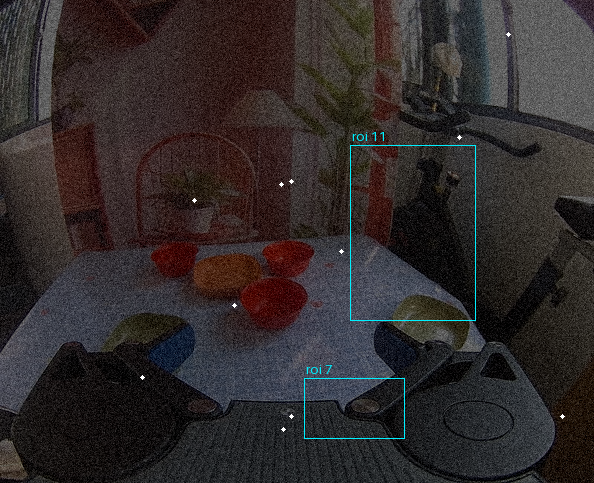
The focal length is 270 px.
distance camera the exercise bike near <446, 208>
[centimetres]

Approximately 83.8 centimeters

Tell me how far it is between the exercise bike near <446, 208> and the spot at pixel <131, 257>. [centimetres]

Approximately 101.6 centimeters

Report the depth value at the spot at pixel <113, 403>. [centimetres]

Approximately 4.9 centimeters

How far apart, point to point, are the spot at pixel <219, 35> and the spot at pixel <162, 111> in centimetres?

Approximately 29.8 centimeters

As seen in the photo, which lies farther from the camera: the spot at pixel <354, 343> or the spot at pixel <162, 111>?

The spot at pixel <162, 111>

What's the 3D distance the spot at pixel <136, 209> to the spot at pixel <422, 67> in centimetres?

Approximately 157.4 centimeters

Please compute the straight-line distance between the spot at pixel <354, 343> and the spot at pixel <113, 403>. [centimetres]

Approximately 43.3 centimeters

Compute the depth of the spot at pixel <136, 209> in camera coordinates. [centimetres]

Approximately 84.0 centimeters

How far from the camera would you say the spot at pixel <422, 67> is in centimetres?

Approximately 112.0 centimeters

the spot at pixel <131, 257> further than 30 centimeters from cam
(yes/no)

Yes

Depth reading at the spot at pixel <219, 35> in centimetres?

Approximately 61.8 centimeters

